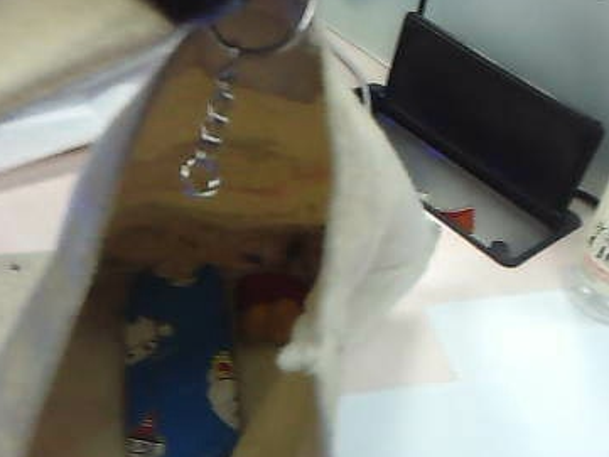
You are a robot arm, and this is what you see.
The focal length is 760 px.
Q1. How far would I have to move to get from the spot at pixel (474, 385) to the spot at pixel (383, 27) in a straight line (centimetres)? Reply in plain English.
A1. Straight-line distance, the spot at pixel (474, 385) to the spot at pixel (383, 27): 45.9 centimetres.

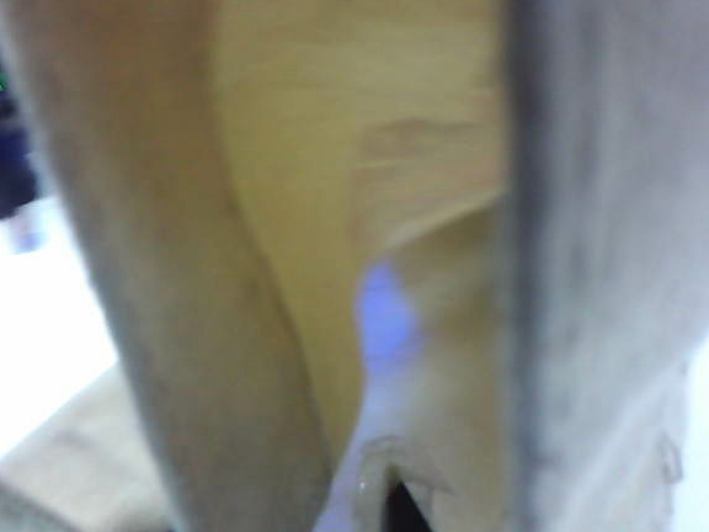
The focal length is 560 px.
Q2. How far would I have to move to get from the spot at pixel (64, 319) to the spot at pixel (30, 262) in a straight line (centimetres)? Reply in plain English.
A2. Straight-line distance, the spot at pixel (64, 319) to the spot at pixel (30, 262): 6.8 centimetres.

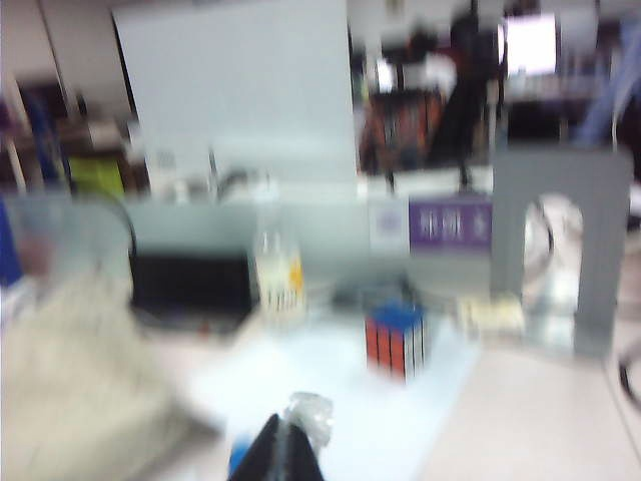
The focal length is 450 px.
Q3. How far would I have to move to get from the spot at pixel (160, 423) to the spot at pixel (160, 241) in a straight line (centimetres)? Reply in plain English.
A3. Straight-line distance, the spot at pixel (160, 423) to the spot at pixel (160, 241): 41.4 centimetres.

